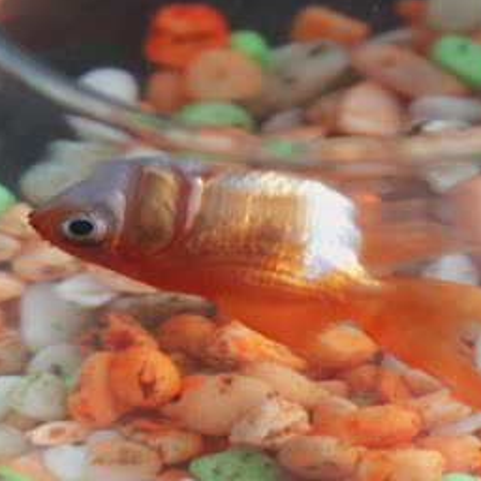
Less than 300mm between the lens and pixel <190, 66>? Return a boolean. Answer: False
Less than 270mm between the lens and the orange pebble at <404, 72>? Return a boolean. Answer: False
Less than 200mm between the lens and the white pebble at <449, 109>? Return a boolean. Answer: False
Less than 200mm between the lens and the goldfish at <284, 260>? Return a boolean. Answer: False
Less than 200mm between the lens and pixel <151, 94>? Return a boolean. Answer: False
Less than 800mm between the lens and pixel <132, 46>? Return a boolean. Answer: True
